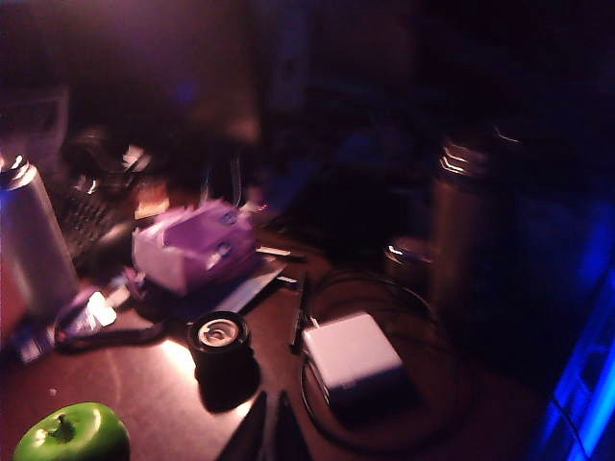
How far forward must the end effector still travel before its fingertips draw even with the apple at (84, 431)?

~13.3 cm.

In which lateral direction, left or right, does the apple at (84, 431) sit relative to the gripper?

Left.

